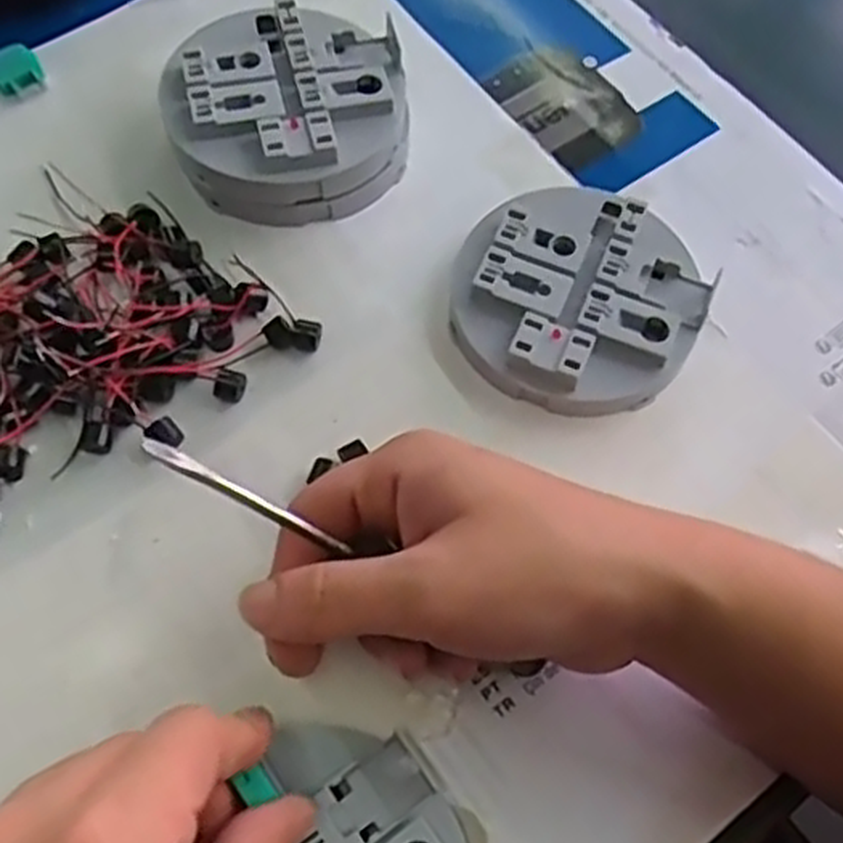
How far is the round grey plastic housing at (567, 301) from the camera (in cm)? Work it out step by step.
Edges: (449, 298), (712, 298)
Real size ≈ 10.9 cm
Size in pixels = 712 - 449 = 263 px
Focal length ≈ 940 px
Depth = focal length × real size / size in pixels = 940 × 10.9 / 263 = 39.0 cm
